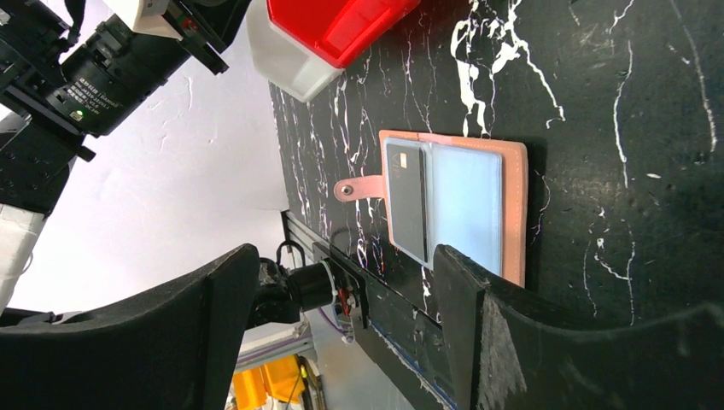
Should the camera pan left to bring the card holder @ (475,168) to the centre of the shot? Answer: No
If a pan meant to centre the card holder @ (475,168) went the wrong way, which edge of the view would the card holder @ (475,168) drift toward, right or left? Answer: Right
